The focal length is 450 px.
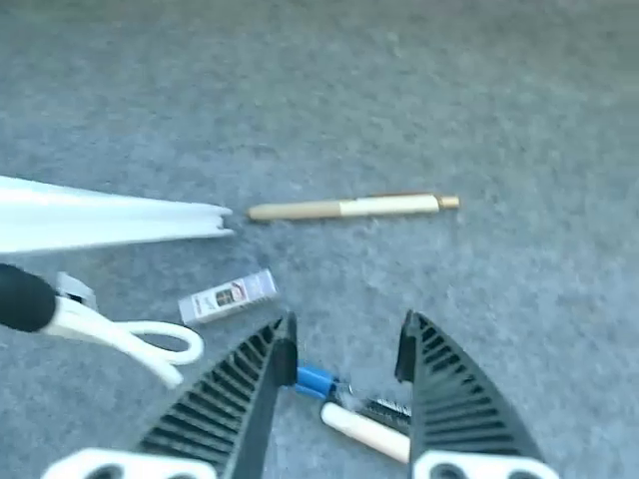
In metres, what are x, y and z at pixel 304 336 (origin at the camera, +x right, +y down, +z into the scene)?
(-0.017, 0.060, 0.278)

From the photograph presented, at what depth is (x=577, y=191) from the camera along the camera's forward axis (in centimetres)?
29.5

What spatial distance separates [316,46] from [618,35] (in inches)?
9.28

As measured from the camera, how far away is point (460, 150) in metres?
0.32

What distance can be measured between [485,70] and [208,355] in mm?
288

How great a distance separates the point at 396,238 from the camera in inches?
11.70

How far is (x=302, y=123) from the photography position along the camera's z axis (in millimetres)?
347

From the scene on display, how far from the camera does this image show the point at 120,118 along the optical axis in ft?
1.21

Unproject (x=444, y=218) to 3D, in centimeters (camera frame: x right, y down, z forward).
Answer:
(7.6, -1.4, 29.9)

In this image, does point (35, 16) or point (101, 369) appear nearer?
point (101, 369)

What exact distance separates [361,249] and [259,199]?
85 millimetres

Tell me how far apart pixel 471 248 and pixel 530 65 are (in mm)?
161

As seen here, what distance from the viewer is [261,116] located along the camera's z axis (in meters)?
0.35

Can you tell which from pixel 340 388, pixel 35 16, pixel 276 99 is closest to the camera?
pixel 340 388

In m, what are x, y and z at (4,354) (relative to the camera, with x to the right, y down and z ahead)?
(-0.215, 0.076, 0.296)

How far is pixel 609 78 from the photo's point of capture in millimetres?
329

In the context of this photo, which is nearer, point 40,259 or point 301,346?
point 301,346

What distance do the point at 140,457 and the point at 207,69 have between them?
36.5 cm

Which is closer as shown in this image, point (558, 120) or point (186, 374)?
point (186, 374)

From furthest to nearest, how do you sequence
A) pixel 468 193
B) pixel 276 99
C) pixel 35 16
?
pixel 35 16 > pixel 276 99 > pixel 468 193

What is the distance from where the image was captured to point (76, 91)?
386 millimetres

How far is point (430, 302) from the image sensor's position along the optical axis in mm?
277

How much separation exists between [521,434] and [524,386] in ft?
0.62
